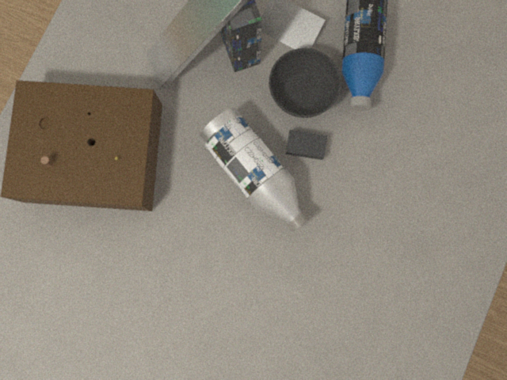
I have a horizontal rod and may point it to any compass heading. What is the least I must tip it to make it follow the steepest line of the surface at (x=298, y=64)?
Approximately 50 deg.

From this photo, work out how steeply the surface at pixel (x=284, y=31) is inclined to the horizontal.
Approximately 22 deg.

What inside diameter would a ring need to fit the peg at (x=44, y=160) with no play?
Approximately 1 centimetre.

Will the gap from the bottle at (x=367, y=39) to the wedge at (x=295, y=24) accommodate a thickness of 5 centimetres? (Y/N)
N.

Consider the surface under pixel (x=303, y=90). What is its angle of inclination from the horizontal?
Approximately 0 deg.

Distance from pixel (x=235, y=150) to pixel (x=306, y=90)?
Approximately 16 centimetres.

